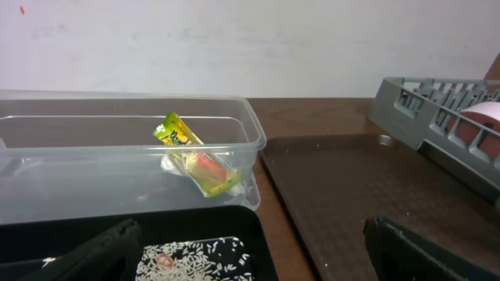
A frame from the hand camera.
gripper line to the black tray at column 35, row 241, vertical (wrist cam) (cm; positive means down) = 11.1
the brown tray at column 348, row 178 forward offset from fingertips along the gripper's axis (cm) = 26.1
jaw tips to the black tray at column 35, row 241 forward along the tool axis (cm) = 9.4
the black tray at column 35, row 241 offset left or right of the fingertips (cm; positive means right) = -19.6
sideways move to the brown tray at column 348, row 178 (cm; use signs: + is right) = 15.1
